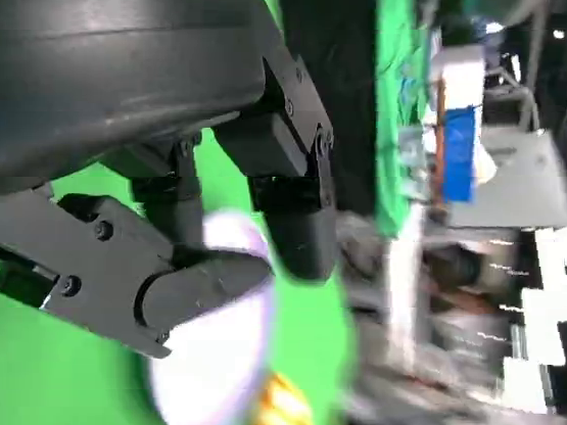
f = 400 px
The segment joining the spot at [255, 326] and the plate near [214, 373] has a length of 4.0 inches.
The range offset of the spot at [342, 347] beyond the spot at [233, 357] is 23.5 inches.
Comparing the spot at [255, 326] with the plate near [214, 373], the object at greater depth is the spot at [255, 326].
